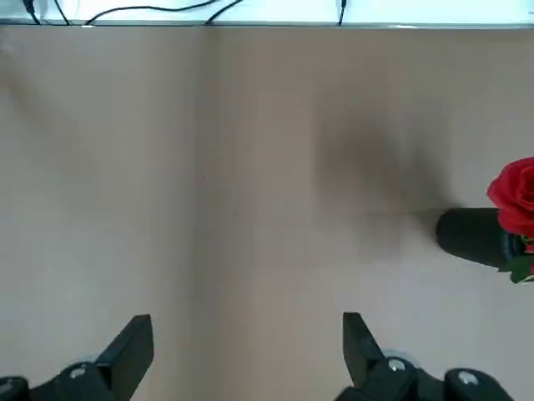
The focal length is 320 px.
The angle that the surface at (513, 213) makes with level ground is 68 degrees.
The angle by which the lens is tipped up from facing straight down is 1 degree.
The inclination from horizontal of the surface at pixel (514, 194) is 71 degrees.
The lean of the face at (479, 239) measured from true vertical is 0 degrees.
